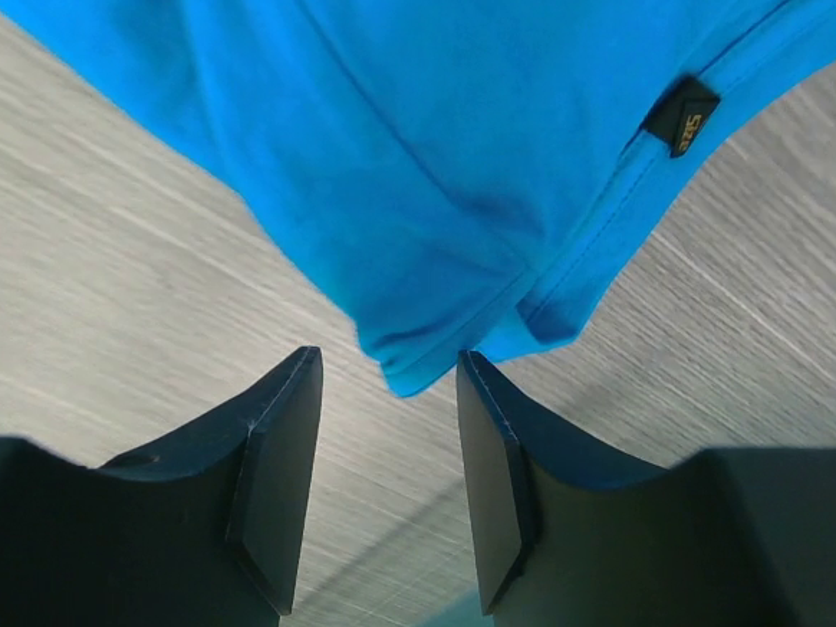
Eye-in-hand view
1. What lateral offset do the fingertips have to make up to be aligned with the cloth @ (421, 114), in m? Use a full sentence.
The lateral shift required before the jaws line up with the cloth is 0.01 meters to the right.
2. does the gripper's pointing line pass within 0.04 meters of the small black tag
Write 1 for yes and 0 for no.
0
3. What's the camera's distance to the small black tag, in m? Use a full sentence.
The distance between the lens and the small black tag is 0.14 meters.
